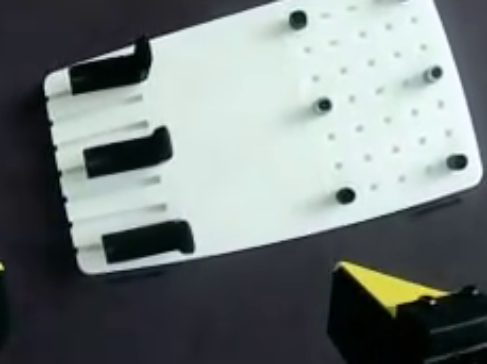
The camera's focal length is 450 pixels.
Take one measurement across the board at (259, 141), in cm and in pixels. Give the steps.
Physical size ≈ 15.8 cm
Edges: (225, 17), (287, 238)
Size in pixels = √((287 − 225)² + (238 − 17)²) = 230 px
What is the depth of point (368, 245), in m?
0.276
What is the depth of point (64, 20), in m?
0.357
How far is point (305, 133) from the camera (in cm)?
29.0
